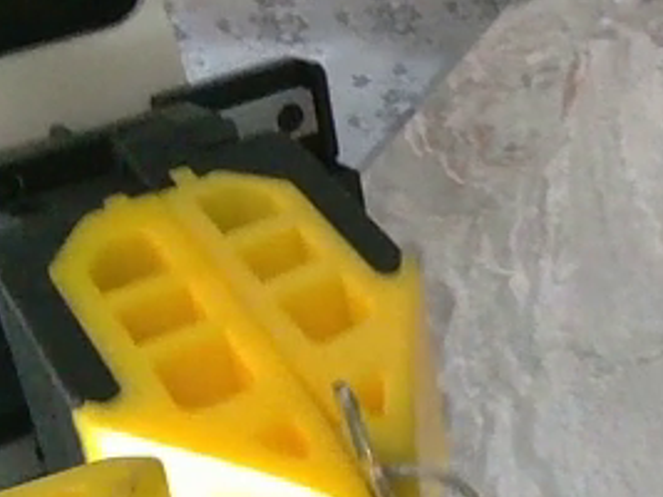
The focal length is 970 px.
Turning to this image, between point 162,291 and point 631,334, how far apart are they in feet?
1.168

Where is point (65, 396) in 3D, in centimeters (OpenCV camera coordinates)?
(-3.2, 1.8, 12.4)

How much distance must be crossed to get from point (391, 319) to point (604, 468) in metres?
0.331

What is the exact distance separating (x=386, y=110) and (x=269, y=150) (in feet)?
1.967

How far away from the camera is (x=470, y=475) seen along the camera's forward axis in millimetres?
488

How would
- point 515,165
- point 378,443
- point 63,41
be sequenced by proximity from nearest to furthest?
point 378,443
point 63,41
point 515,165

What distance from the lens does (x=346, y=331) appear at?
139 millimetres

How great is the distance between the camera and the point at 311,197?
0.151 m

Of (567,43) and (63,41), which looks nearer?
(63,41)

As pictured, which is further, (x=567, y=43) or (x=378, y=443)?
(x=567, y=43)

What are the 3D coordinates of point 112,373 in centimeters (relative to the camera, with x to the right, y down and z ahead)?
(-2.7, 1.5, 12.6)

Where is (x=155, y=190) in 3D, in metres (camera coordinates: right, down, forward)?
(-0.027, -0.009, 0.152)

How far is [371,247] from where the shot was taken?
144 millimetres

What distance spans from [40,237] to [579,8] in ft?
1.683

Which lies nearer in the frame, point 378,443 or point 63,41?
point 378,443

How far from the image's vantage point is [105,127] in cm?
16.7

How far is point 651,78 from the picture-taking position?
51.7 centimetres

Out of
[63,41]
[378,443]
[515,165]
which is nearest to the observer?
[378,443]

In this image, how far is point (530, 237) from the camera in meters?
0.532

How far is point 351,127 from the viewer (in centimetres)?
75.0

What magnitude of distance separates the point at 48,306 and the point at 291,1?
58.0 centimetres

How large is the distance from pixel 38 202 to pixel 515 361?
378 millimetres

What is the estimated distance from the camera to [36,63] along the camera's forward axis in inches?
6.34
